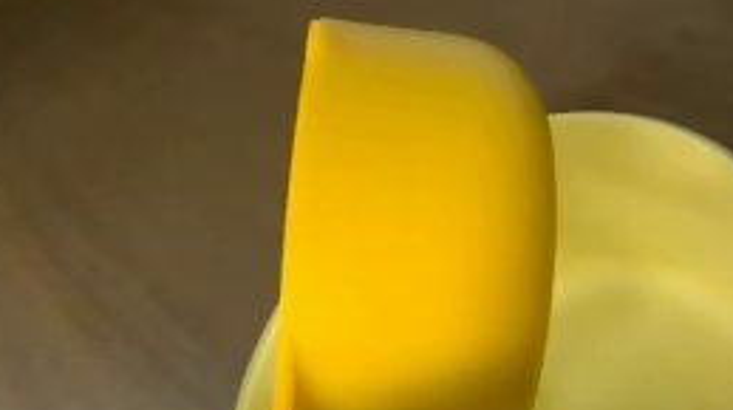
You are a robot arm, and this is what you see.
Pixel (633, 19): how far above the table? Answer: ~0.0 cm.
